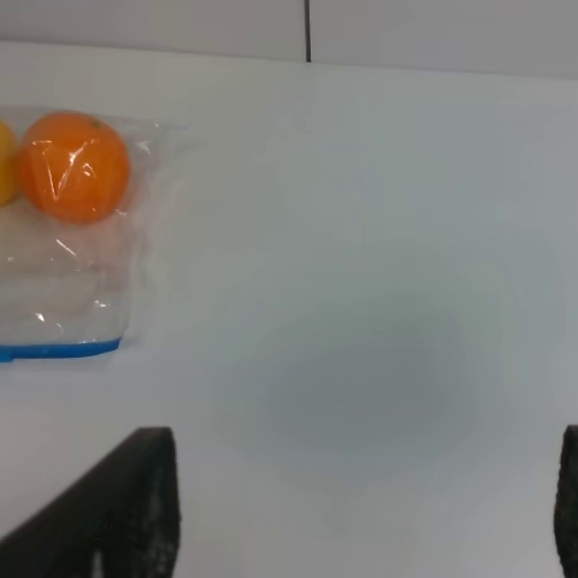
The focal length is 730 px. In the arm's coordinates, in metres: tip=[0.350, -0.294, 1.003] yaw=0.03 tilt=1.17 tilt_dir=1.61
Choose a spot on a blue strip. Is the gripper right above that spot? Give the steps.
Blue strip: pixel (1, 354)
Going straight down, the gripper lands: below the image
Offset right in the image ≈ -0.200 m
Offset up in the image ≈ 0.221 m
Image right, in the arm's axes = (cos(yaw), sin(yaw)) = (cos(0.03), sin(0.03)) = (1.000, 0.030)
Image up, in the arm's axes = (-sin(yaw), cos(yaw)) = (-0.030, 1.000)
Move = offset right * image right + offset up * image up = -0.200 * (1.000, 0.030) + 0.221 * (-0.030, 1.000) = (-0.207, 0.215) m
New position = tip + move = (0.350, -0.294) + (-0.207, 0.215) = (0.143, -0.079) m
Length of the move = sqrt((-0.207)^2 + 0.215^2) = 0.298 m
Lined up (within 0.02 m)? 0.298 >= 0.02, so no
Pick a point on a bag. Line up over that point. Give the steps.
Bag: pixel (49, 181)
Going straight down, the gripper lands: below the image
Offset right in the image ≈ -0.189 m
Offset up in the image ≈ 0.332 m
Image right, in the arm's axes = (cos(yaw), sin(yaw)) = (cos(0.03), sin(0.03)) = (1.000, 0.030)
Image up, in the arm's axes = (-sin(yaw), cos(yaw)) = (-0.030, 1.000)
Move = offset right * image right + offset up * image up = -0.189 * (1.000, 0.030) + 0.332 * (-0.030, 1.000) = (-0.199, 0.326) m
New position = tip + move = (0.350, -0.294) + (-0.199, 0.326) = (0.151, 0.032) m
Length of the move = sqrt((-0.199)^2 + 0.326^2) = 0.382 m
Lined up before moving (within 0.02 m)? 0.382 >= 0.02, so no
